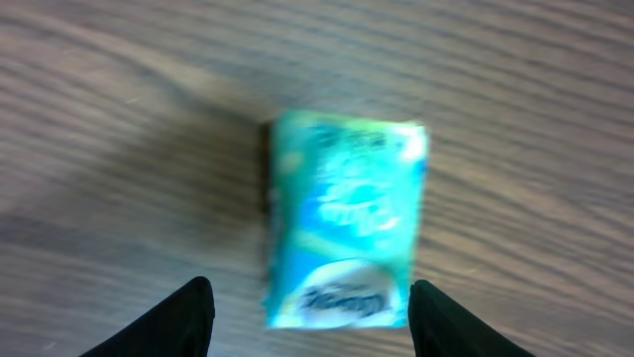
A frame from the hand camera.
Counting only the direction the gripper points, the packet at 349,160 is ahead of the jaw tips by 22 mm.
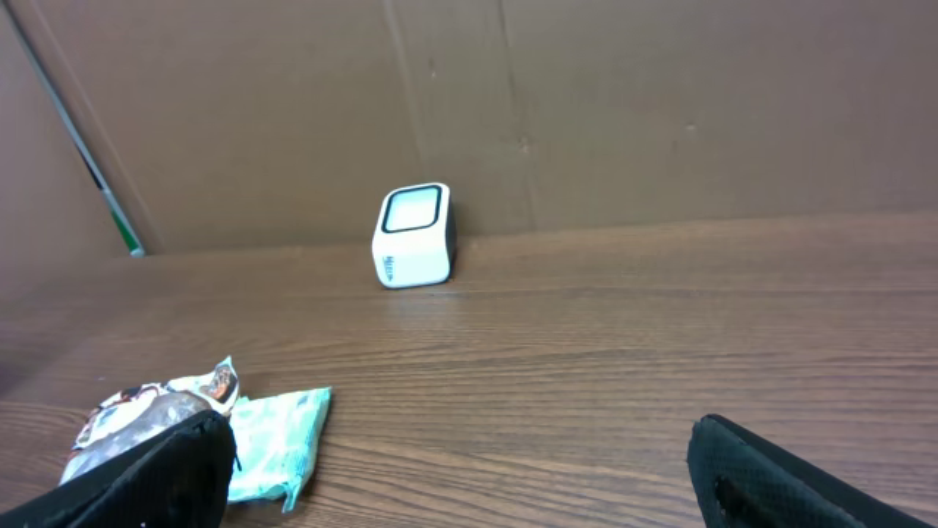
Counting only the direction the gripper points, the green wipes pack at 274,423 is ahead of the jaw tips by 187 mm.
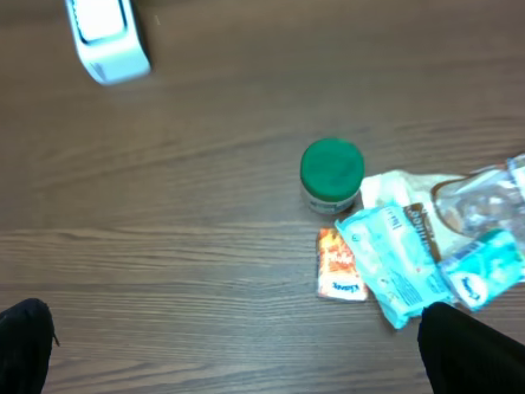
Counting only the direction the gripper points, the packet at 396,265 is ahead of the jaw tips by 253 mm.
